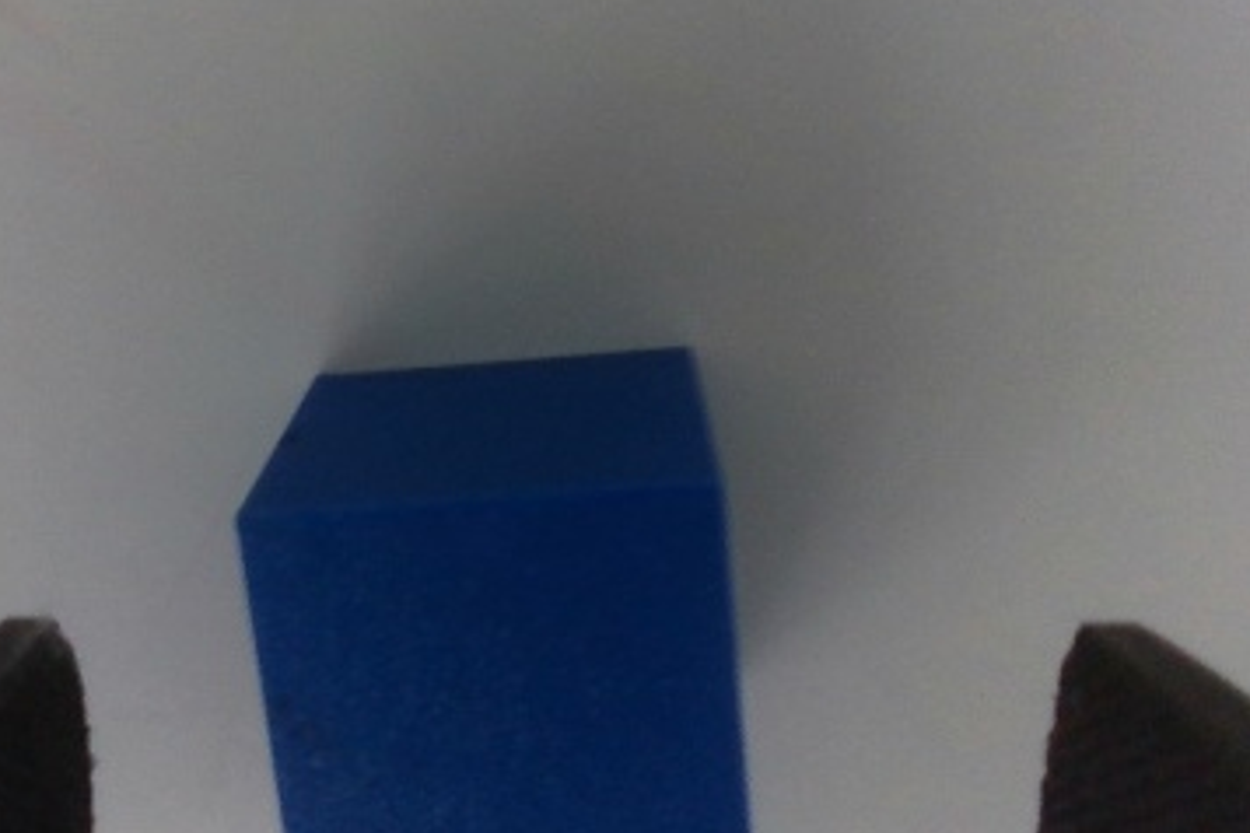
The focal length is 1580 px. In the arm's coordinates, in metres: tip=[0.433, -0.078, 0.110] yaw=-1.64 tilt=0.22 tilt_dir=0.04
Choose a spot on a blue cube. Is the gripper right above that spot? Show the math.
Blue cube: pixel (488, 572)
Spot straight below the gripper: (550, 590)
Offset right in the picture ~ -0.006 m
Offset up in the picture ~ 0.002 m
Picture right, in the arm's axes = (cos(yaw), sin(yaw)) = (cos(-1.64), sin(-1.64)) = (-0.069, -0.998)
Picture up, in the arm's axes = (-sin(yaw), cos(yaw)) = (0.998, -0.069)
Move = offset right * picture right + offset up * picture up = -0.006 * (-0.069, -0.998) + 0.002 * (0.998, -0.069) = (0.002, 0.006) m
Target = tip + move = (0.433, -0.078) + (0.002, 0.006) = (0.435, -0.072) m
Distance to move = sqrt(0.002**2 + 0.006**2) = 0.006 m
Lined up (within 0.02 m)? 0.006 < 0.02, so yes
